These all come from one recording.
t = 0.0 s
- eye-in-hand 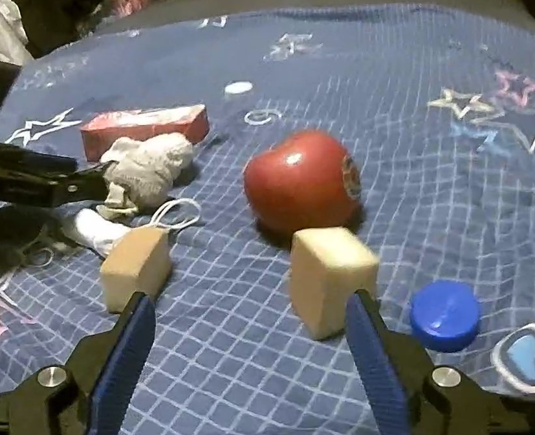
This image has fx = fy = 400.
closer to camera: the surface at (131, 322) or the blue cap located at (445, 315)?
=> The surface at (131, 322)
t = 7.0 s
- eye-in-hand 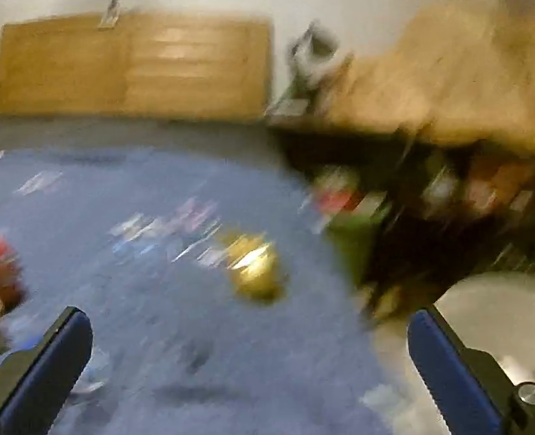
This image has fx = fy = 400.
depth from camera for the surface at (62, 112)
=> 180.4 centimetres
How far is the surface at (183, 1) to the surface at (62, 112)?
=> 84.8 centimetres
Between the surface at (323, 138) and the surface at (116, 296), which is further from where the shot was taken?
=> The surface at (323, 138)
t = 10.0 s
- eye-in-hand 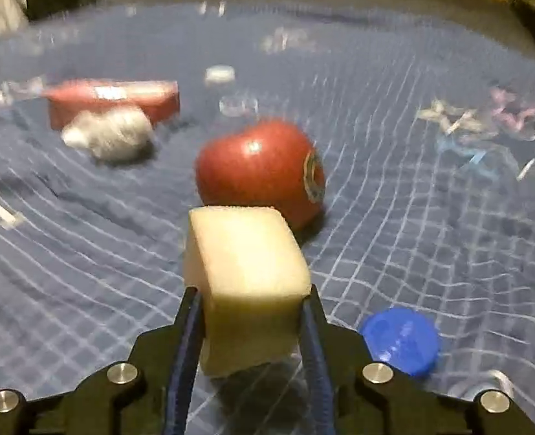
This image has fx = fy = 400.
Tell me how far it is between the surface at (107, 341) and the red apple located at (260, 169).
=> 12.4 centimetres
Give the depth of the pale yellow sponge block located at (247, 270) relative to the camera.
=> 11.8 centimetres
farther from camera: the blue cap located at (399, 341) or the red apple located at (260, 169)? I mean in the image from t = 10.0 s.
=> The red apple
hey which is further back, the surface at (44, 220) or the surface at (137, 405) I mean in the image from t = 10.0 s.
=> The surface at (44, 220)
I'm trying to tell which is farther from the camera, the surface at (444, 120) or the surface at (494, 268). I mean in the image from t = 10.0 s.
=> The surface at (444, 120)
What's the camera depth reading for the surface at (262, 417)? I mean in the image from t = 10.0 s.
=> 14.8 centimetres
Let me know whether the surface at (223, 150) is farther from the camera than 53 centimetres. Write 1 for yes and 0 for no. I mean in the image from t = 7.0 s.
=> 1
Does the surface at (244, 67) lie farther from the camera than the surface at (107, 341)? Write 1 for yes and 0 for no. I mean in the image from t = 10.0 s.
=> 1
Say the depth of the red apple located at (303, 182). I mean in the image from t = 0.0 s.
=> 24.6 centimetres
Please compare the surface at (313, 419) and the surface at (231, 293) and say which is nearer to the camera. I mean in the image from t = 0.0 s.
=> The surface at (313, 419)
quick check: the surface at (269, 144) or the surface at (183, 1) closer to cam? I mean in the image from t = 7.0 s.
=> The surface at (269, 144)
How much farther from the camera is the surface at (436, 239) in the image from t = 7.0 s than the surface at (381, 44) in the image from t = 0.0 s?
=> 68.6 centimetres
